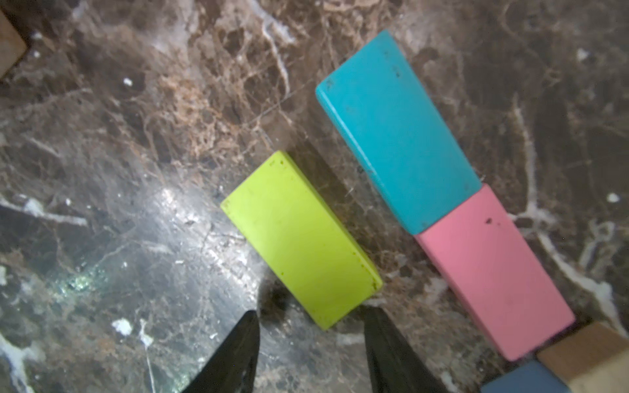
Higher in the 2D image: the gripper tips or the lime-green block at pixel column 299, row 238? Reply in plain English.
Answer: In the 2D image, the lime-green block at pixel column 299, row 238 appears higher than the gripper tips.
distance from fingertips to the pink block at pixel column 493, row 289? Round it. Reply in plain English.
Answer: Straight-line range from the fingertips to the pink block at pixel column 493, row 289: 7 centimeters.
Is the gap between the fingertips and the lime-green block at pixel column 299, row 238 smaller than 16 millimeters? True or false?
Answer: false
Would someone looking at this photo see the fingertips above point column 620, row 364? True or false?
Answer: True.
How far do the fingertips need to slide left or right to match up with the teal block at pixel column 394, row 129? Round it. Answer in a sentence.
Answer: The side-to-side move that centers the gripper on the teal block at pixel column 394, row 129 is 3 centimeters right.
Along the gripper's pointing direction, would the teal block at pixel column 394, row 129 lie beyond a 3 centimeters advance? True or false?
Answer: false
